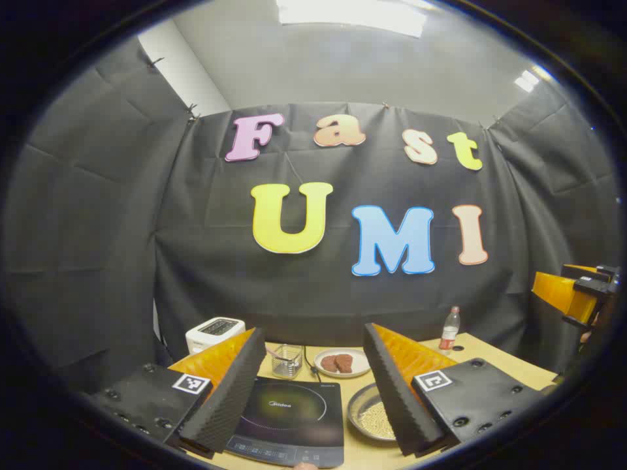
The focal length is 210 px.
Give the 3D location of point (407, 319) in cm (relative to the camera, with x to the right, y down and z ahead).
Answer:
(42.1, 42.3, 78.9)

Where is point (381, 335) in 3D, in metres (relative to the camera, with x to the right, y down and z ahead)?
(0.047, 0.079, 0.124)

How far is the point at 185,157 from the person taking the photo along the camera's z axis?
996mm

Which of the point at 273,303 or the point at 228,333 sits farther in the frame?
the point at 273,303

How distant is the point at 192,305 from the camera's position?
0.824m

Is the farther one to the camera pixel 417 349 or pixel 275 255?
pixel 275 255

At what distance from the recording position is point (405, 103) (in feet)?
6.543

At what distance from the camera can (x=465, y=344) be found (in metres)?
0.613

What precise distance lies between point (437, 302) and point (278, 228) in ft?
2.688

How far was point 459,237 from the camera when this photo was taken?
0.846 m

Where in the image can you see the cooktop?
[290, 418]

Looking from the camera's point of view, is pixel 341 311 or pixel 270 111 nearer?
pixel 341 311

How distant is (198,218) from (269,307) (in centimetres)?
58.1

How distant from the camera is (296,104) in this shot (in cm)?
111.1

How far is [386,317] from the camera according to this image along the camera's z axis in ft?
2.625

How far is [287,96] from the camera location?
7.404 feet

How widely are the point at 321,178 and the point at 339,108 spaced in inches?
25.18

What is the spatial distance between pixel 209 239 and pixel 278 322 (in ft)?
1.721
